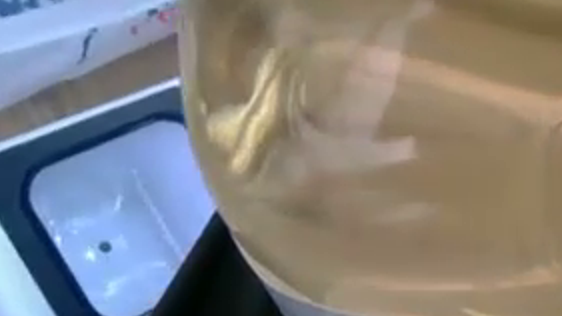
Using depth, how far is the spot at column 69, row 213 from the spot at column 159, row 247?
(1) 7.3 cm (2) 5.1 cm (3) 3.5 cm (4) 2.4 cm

3

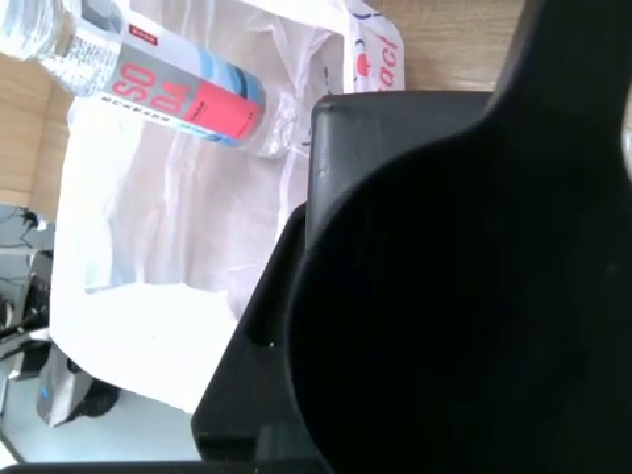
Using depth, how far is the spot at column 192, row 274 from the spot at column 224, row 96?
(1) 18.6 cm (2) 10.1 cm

1

